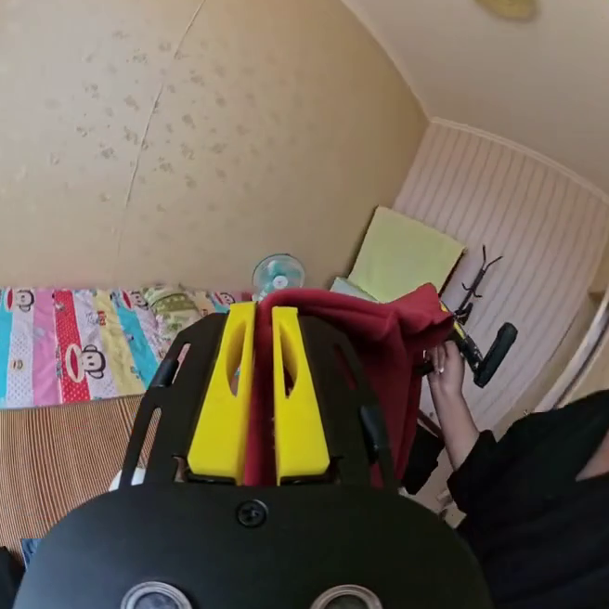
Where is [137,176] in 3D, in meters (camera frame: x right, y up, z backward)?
(-0.708, 0.572, -0.910)

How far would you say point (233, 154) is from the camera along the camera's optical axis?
1181 millimetres

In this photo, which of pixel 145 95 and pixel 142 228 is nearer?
pixel 145 95

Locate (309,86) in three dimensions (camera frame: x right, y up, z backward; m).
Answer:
(0.079, 1.266, -1.226)

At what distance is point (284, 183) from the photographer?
1514 millimetres

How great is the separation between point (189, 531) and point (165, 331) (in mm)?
1205

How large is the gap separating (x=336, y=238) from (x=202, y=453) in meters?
2.253

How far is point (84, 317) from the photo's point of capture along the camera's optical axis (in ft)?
2.776

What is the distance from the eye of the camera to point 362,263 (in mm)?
2451

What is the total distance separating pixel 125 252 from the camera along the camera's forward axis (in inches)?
41.26

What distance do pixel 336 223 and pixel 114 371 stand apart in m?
1.876

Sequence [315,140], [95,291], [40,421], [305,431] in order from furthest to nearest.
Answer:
[315,140] → [95,291] → [40,421] → [305,431]

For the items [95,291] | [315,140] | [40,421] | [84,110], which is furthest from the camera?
[315,140]

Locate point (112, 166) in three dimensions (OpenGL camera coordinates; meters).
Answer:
(-0.775, 0.591, -0.806)

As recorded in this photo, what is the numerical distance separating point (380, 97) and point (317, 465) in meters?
2.352

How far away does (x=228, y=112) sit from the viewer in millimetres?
1031

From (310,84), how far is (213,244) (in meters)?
1.128

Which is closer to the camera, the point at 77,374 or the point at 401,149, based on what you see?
the point at 77,374

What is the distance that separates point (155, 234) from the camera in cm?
112.0

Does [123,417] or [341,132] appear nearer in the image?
[123,417]

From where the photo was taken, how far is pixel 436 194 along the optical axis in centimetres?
230.0

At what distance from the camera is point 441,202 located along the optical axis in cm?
228.3

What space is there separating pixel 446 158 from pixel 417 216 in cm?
70.3
